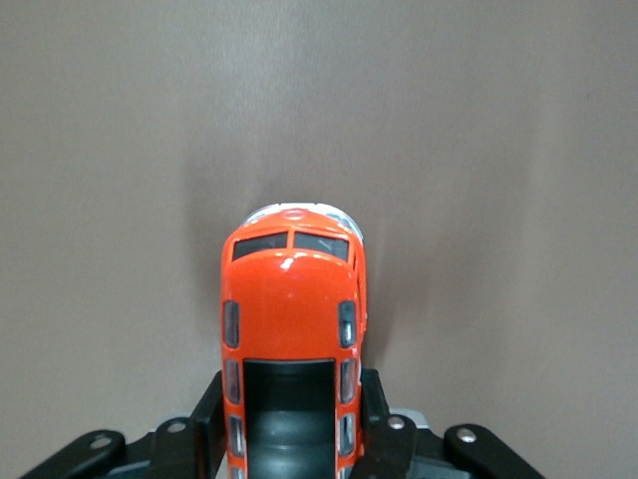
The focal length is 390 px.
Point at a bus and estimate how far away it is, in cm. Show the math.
Pixel: (293, 311)
Opposite edges: (221, 341), (362, 341)
Span in the image = 362 - 221 = 141 px
Physical span: about 4.3 cm
Depth = focal length * physical span / span in the image = 390 * 4.3 / 141 = 11.9 cm
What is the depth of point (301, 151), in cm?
15.3
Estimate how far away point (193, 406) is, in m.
0.167
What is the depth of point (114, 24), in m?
0.145
